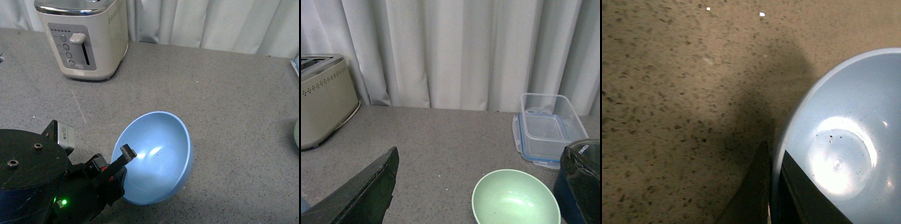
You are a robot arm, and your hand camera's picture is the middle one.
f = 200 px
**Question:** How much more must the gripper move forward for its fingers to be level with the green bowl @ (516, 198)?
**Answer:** 151 millimeters.

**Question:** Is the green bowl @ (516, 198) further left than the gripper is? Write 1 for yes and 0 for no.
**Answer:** 0

